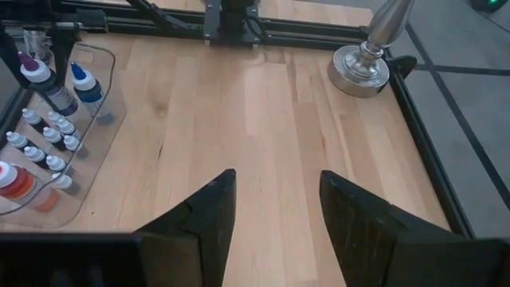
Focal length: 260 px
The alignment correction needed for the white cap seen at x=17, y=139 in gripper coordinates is 34.4 centimetres to the left and 6.7 centimetres down.
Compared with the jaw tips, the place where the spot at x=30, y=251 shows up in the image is lower.
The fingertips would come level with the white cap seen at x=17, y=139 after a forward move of 24.2 centimetres.
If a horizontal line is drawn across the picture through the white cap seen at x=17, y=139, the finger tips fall below it.
